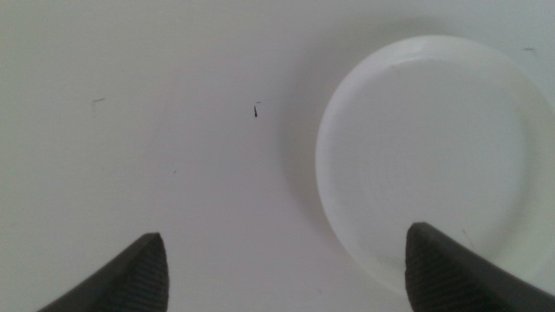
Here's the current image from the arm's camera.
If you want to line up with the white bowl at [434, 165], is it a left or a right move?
right
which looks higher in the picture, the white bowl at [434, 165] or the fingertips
the white bowl at [434, 165]
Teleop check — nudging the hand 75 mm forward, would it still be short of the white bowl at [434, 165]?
yes
